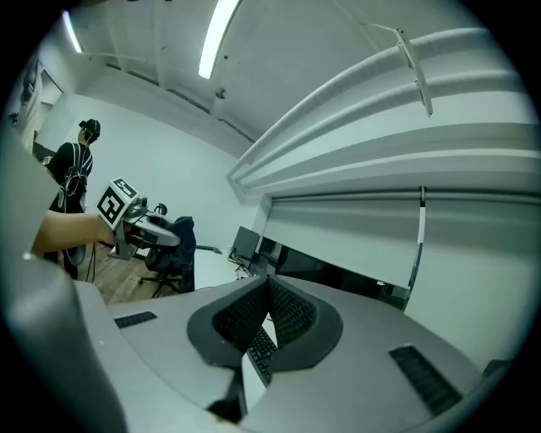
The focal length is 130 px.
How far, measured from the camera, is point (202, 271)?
1.049 metres

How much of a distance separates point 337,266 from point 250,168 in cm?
160.9

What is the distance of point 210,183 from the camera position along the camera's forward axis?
2246 millimetres

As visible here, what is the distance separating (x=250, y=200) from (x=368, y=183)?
181.5 cm

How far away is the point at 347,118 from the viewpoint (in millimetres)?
582

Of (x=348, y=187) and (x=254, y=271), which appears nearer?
(x=348, y=187)

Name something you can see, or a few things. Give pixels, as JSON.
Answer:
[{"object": "black keyboard", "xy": [260, 349]}]

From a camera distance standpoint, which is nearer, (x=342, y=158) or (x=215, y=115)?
(x=342, y=158)

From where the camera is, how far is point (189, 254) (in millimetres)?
257

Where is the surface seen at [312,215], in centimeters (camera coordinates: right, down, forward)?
(44.9, 1.3, 128.4)

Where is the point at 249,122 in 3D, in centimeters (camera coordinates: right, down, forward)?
(-39.6, -189.0, 228.5)

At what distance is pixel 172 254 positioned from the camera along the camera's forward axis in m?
0.240

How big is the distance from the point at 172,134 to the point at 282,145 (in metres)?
2.207

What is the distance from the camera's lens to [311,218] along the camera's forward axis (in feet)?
4.205

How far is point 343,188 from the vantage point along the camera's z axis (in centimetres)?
96.9

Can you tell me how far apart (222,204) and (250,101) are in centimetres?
195.7

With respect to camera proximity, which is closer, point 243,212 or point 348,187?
point 348,187

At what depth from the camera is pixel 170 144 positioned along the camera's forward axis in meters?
1.795
